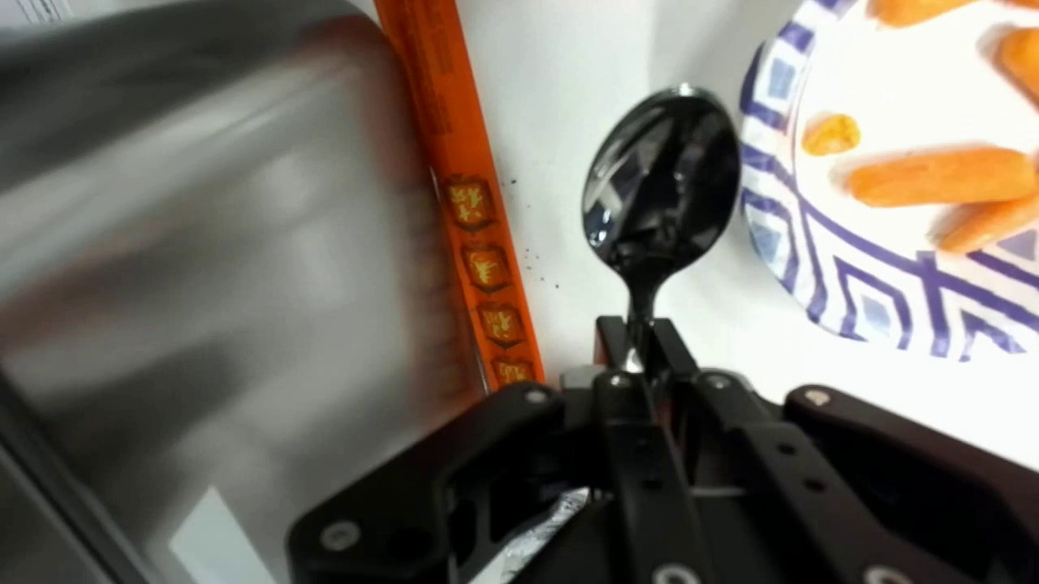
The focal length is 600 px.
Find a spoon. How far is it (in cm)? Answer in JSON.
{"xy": [661, 185], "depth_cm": 14.4}
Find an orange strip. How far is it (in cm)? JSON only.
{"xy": [506, 341], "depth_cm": 25.2}
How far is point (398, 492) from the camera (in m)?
0.093
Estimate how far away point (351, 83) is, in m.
0.185
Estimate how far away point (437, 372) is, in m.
0.232
